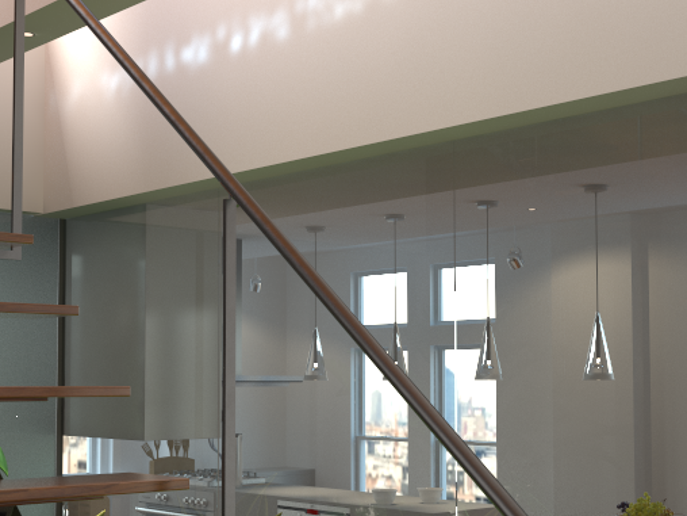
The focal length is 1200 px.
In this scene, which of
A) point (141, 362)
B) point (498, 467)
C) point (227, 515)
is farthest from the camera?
point (141, 362)

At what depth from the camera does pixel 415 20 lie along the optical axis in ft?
12.0

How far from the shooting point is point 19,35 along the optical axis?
2759 mm

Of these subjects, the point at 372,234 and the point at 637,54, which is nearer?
the point at 637,54

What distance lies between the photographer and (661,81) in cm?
302

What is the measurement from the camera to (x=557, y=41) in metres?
3.26

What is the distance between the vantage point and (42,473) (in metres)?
5.28

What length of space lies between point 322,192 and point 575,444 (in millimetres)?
1330

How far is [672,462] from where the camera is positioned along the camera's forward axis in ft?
10.1

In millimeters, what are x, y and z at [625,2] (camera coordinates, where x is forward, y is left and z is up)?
(3109, -718, 650)

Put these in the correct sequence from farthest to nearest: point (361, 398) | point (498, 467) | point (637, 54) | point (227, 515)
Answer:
point (361, 398)
point (498, 467)
point (637, 54)
point (227, 515)

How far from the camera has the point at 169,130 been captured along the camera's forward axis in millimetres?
4599

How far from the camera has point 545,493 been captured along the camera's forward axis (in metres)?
3.36

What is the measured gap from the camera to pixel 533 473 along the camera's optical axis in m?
3.39

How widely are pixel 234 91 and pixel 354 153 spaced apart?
24.6 inches

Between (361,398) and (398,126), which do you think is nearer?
(398,126)

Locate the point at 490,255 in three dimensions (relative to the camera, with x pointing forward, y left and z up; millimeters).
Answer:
(3570, -434, 7)

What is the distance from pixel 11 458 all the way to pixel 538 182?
287cm

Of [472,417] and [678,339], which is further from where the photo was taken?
[472,417]

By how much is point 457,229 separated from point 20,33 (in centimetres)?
148

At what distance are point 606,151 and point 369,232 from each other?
0.94m

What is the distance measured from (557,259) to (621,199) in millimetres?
256

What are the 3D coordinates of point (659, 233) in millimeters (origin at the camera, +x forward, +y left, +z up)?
(3154, -823, 62)
